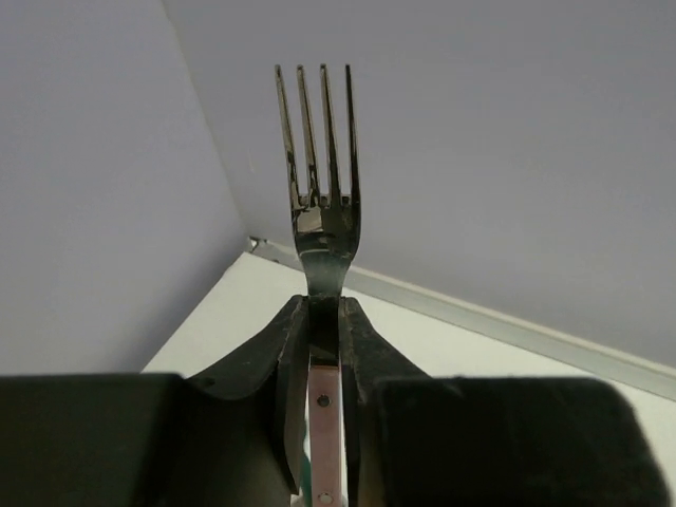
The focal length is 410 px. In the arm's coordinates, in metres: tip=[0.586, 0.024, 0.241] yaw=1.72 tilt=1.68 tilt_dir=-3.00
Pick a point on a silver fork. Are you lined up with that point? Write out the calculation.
Silver fork: at (327, 221)
Where the gripper would land, going straight down: (324, 304)
Error right in the image ~ 0.003 m
Error up in the image ~ 0.015 m
Image right, in the arm's axes = (cos(yaw), sin(yaw)) = (cos(1.72), sin(1.72)) = (-0.149, 0.989)
Image up, in the arm's axes = (-sin(yaw), cos(yaw)) = (-0.989, -0.149)
Move = error right * image right + error up * image up = 0.003 * (-0.149, 0.989) + 0.015 * (-0.989, -0.149) = (-0.015, 0.001) m
Target = tip + move = (0.586, 0.024) + (-0.015, 0.001) = (0.571, 0.025) m
Distance to move = sqrt((-0.015)**2 + 0.001**2) = 0.015 m
Lined up (within 0.02 m)? 0.015 < 0.02, so yes
